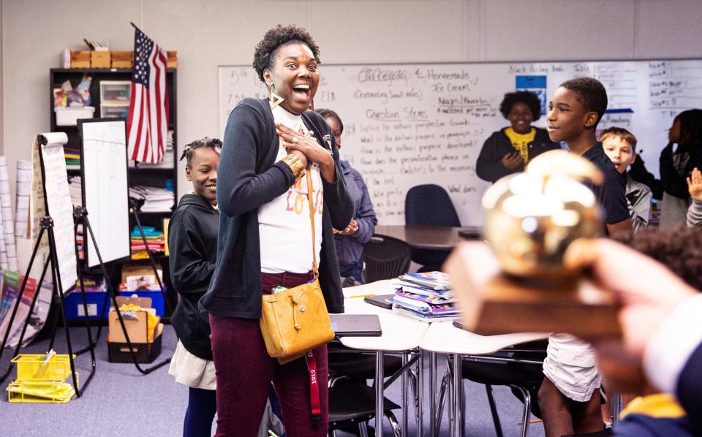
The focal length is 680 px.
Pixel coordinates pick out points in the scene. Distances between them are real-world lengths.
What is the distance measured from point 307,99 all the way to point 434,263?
307 cm

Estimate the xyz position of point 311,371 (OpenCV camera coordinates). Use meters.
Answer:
(-0.10, 0.39, 1.73)

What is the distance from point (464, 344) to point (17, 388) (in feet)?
8.29

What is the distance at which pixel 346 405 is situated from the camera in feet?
7.80

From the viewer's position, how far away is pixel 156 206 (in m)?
5.12

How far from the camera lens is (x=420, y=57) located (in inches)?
214

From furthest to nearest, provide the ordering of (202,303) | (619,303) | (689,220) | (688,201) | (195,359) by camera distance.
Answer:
1. (688,201)
2. (689,220)
3. (195,359)
4. (202,303)
5. (619,303)

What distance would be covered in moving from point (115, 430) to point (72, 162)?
8.04ft

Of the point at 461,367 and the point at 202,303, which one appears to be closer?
the point at 202,303

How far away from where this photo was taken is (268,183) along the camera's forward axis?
159 centimetres

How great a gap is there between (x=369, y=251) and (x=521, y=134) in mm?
2094

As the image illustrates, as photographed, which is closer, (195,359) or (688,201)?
(195,359)

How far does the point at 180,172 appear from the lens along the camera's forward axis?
17.5ft

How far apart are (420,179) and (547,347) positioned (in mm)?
3079

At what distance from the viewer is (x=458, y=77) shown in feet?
17.7

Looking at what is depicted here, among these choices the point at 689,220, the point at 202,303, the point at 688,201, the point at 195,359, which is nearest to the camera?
the point at 202,303

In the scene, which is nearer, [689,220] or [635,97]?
[689,220]

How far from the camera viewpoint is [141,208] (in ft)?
16.7

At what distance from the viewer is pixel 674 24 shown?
5.42m

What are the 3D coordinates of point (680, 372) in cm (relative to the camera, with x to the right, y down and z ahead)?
(22, 10, 45)

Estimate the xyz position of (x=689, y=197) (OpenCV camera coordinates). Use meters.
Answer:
(2.23, -0.14, 4.49)

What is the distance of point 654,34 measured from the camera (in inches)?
214

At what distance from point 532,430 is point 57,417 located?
2241 millimetres
